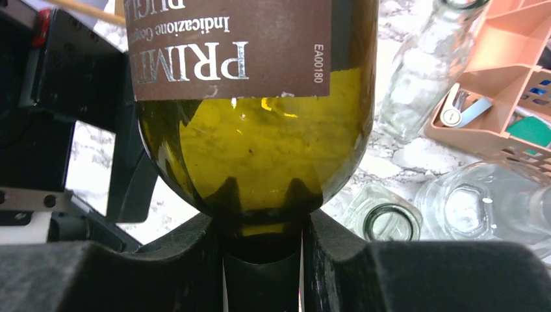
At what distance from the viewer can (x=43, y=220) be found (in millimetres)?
130

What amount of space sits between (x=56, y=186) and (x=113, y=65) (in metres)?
0.07

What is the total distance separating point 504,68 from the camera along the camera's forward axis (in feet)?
1.04

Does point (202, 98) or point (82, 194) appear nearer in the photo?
point (202, 98)

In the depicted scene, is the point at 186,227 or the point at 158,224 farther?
the point at 158,224

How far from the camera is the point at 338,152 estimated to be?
71 mm

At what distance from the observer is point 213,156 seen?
0.07 metres

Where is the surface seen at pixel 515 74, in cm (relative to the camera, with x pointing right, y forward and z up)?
(27.0, 31.5, 9.4)

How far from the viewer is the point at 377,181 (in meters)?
0.40

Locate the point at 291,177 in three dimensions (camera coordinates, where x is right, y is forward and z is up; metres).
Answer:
(0.003, 0.069, -0.005)

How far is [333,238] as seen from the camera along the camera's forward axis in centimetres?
8.0

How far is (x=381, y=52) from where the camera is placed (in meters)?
0.43

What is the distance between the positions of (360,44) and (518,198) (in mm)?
207

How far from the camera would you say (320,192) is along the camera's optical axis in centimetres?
7.7

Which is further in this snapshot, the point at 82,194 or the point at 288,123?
the point at 82,194

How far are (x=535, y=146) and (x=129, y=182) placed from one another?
368mm

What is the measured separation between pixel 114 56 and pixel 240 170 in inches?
5.32

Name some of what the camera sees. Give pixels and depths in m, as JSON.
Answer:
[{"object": "shoulder", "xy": [260, 149], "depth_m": 0.064}]
